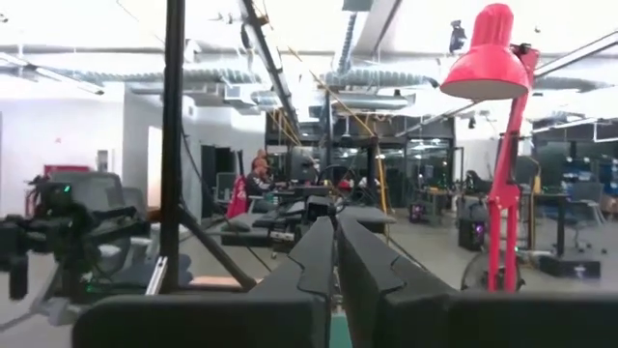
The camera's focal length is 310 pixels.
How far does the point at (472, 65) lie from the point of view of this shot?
461 mm
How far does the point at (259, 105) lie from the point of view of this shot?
6200 mm
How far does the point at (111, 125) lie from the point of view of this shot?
5347 mm
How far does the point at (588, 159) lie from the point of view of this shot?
5221 mm
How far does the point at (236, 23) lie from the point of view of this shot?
4205 mm
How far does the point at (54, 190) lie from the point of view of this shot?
690 mm
